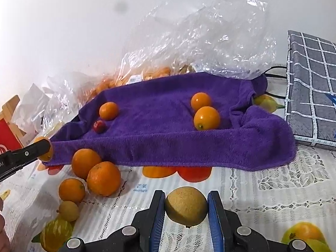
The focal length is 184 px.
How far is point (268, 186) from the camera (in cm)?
16.0
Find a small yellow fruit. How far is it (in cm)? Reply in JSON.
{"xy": [69, 210], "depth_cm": 16.6}
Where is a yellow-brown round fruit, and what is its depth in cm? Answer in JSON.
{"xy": [186, 206], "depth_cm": 10.2}
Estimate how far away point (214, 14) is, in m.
0.248
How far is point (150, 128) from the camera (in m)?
0.275
